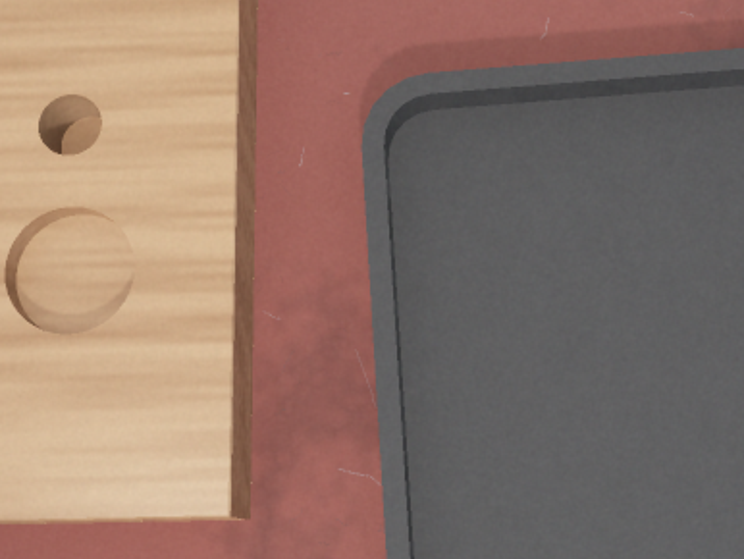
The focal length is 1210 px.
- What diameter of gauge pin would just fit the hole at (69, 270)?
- 3 centimetres
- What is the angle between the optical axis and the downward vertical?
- 14°
